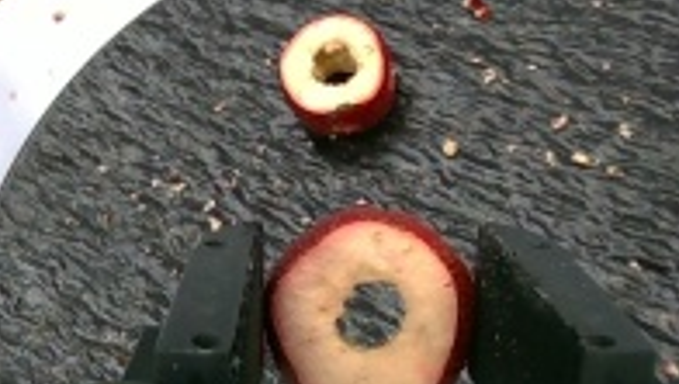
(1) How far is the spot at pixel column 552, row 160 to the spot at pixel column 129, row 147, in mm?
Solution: Just about 112 millimeters.
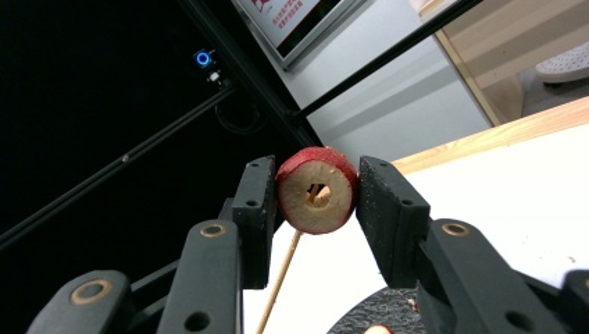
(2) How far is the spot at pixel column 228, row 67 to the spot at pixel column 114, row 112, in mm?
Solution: Just about 551 millimeters.
